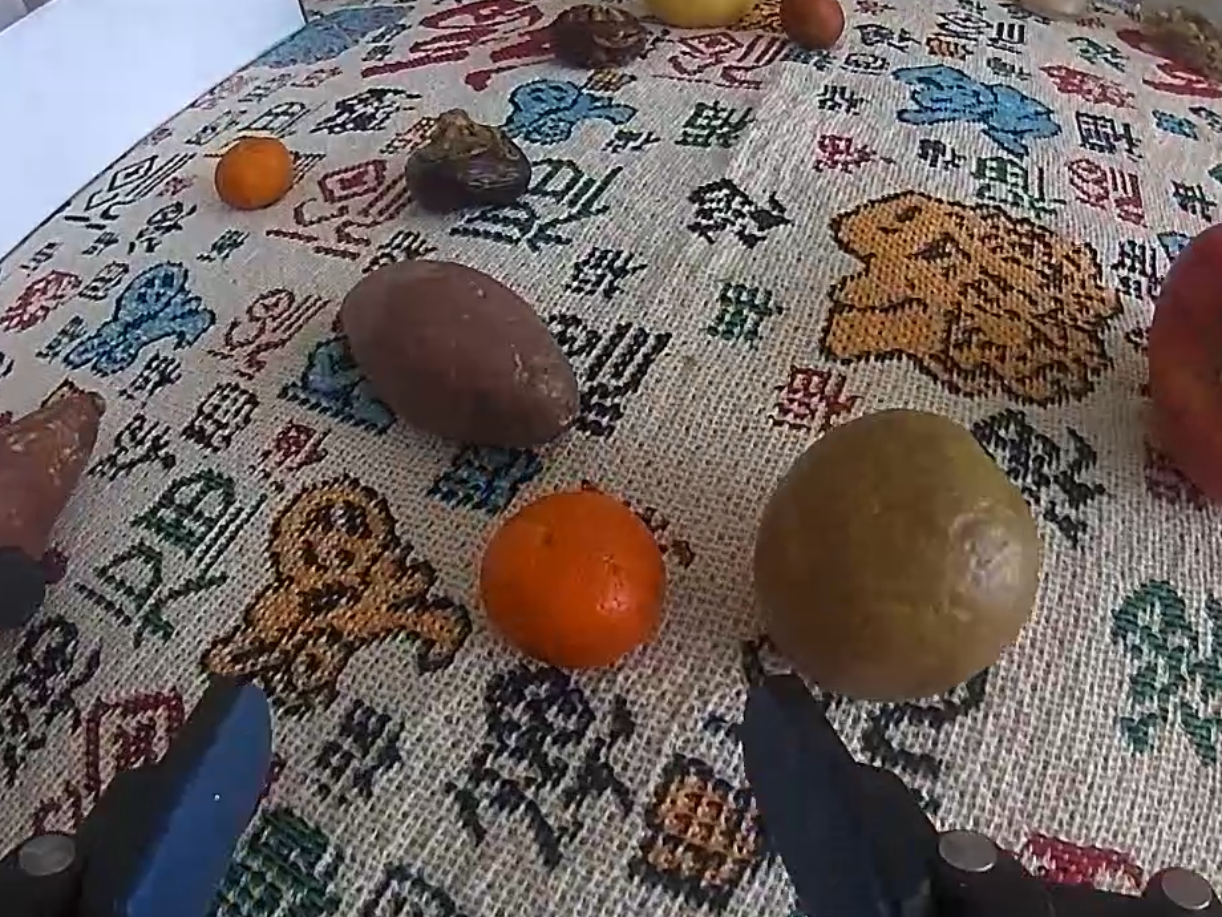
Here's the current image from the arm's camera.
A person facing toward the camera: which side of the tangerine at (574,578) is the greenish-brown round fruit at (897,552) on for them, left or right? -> left
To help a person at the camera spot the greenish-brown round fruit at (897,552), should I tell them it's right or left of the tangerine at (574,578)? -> right
